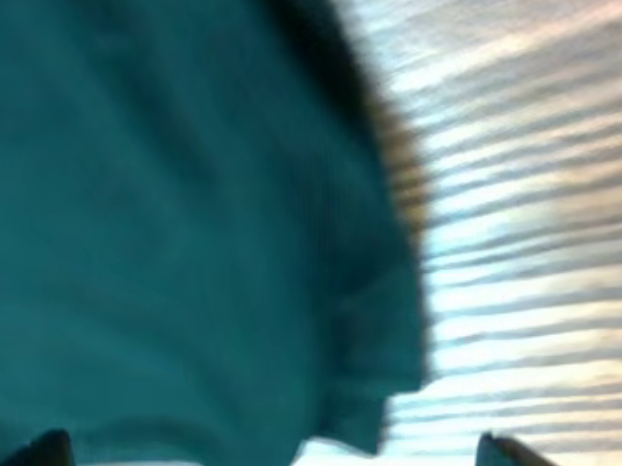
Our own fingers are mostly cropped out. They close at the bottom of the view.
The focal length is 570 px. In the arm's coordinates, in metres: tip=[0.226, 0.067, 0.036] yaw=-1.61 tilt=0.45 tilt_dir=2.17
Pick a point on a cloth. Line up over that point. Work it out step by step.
Cloth: at (69, 237)
Where the gripper would land: (366, 275)
Offset right in the picture ≈ -0.087 m
Offset up in the picture ≈ -0.015 m (as if seen from straight overhead; perspective puts the point's pixel above the landing spot)
Picture right, in the arm's axes = (cos(yaw), sin(yaw)) = (cos(-1.61), sin(-1.61)) = (-0.039, -0.999)
Picture up, in the arm's axes = (-sin(yaw), cos(yaw)) = (0.999, -0.039)
Move = offset right × picture right + offset up × picture up = -0.087 × (-0.039, -0.999) + (-0.015) × (0.999, -0.039) = (-0.012, 0.087) m
Goal = tip + move = (0.226, 0.067) + (-0.012, 0.087) = (0.214, 0.154) m
Distance to move = √((-0.012)² + 0.087²) = 0.088 m
Lined up already (within 0.02 m)? 0.088 ≥ 0.02, so no
